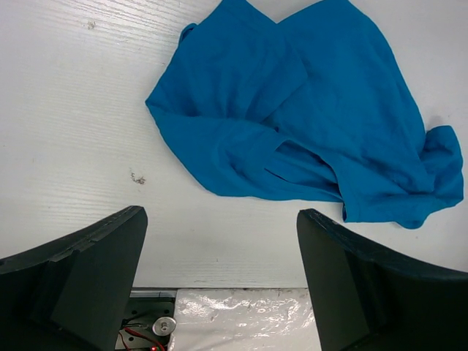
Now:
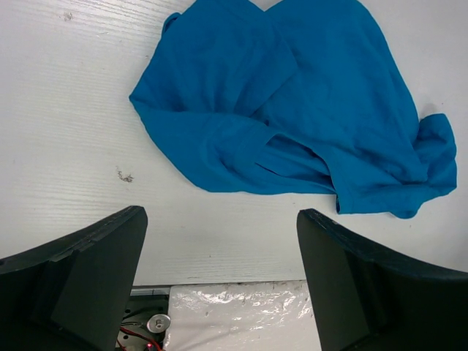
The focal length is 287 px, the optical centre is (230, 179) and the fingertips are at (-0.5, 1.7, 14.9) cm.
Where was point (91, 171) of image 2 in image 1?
[105, 172]
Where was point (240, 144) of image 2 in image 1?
[250, 149]
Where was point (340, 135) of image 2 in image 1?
[347, 144]
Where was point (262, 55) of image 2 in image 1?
[273, 64]
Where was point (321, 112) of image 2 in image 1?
[329, 120]
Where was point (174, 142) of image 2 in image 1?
[187, 146]
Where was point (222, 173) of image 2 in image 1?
[232, 178]
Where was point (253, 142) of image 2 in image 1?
[263, 148]
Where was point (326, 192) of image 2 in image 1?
[333, 200]
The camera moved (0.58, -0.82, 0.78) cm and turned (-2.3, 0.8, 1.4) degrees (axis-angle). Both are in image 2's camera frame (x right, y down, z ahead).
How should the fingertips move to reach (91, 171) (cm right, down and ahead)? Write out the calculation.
Match in image 1: (105, 172)
Lens distortion: small
With the camera's turn undone = (105, 172) rotated by (2.3, -0.8, -1.4) degrees = (100, 164)
Disparity in x = 100 - 91 = 9 px, too small to triangulate
Depth: about 30.2 cm
Right of the camera: about -14.9 cm
Down from the camera: about -0.9 cm
Offset = (right, down, depth) - fingertips = (-14.9, -0.9, 30.2) - (-0.5, 1.7, 14.9) = (-14.4, -2.6, 15.3) cm
Would the fingertips close on that exact spot? no
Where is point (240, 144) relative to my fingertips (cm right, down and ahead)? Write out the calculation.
Match in image 1: (250, 149)
Lens distortion: small
With the camera's turn undone = (250, 149) rotated by (2.3, -0.8, -1.4) degrees = (245, 137)
Disparity in y = 137 - 144 = -7 px, too small to triangulate
Depth: about 28.5 cm
Right of the camera = (x - centre x) * depth / focal length = (240 - 230) * 28.5 / 287 = 1.0 cm
Down from the camera = (y - centre y) * depth / focal length = (144 - 179) * 28.5 / 287 = -3.5 cm
Offset = (right, down, depth) - fingertips = (1.0, -3.5, 28.5) - (-0.5, 1.7, 14.9) = (1.5, -5.2, 13.6) cm
Would the fingertips close on that exact spot? no
